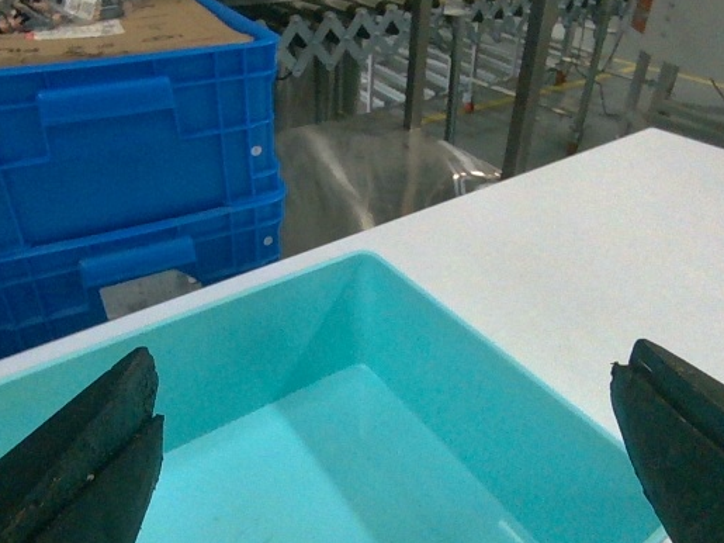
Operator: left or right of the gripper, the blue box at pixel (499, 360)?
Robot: Right.
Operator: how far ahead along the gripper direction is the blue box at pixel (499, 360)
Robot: Approx. 0.157m.
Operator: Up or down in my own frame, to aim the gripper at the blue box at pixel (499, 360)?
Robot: Down.
